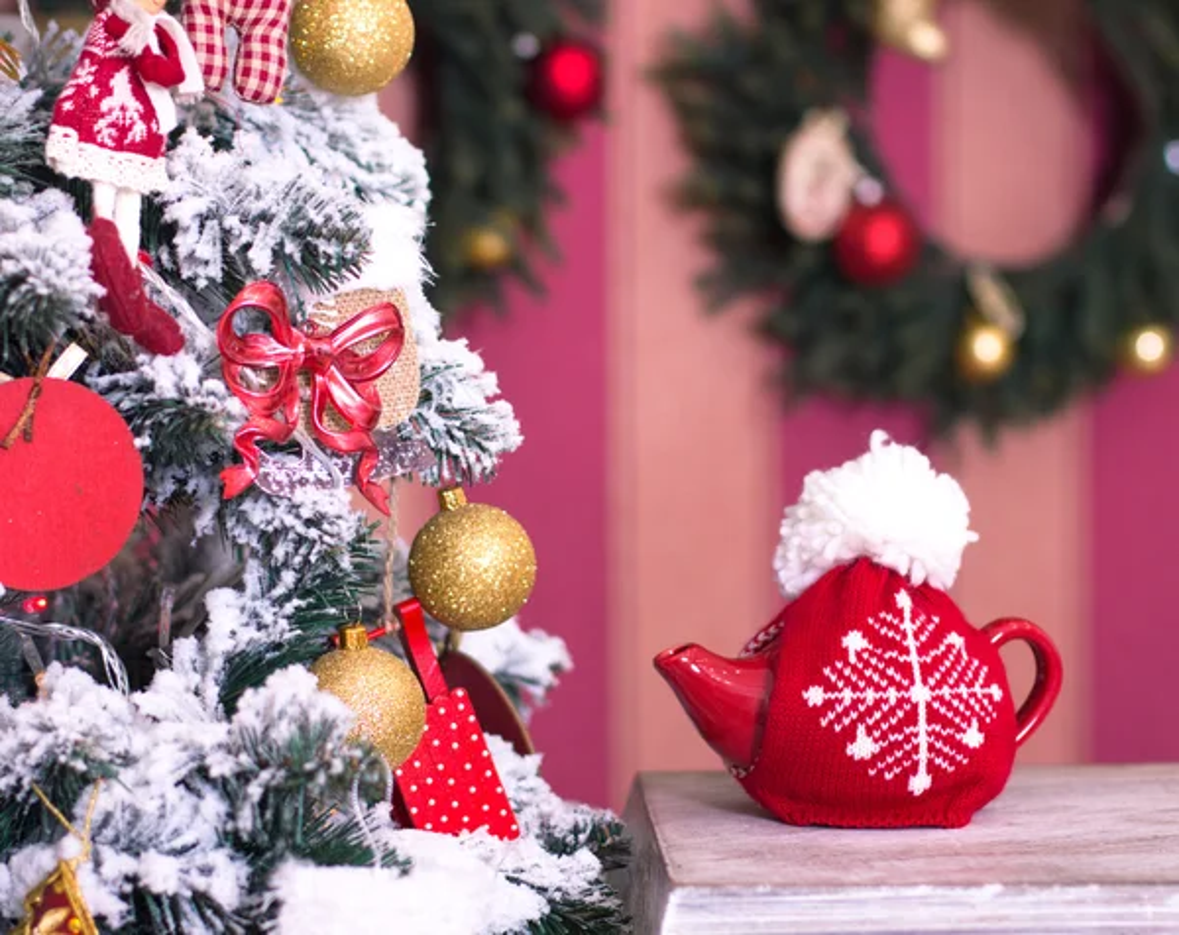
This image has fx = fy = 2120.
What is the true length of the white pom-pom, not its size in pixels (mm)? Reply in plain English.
Roughly 100 millimeters at its longest.

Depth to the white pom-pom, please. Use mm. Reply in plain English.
Maybe 1108 millimeters.

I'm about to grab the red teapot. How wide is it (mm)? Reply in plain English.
Something like 205 millimeters.

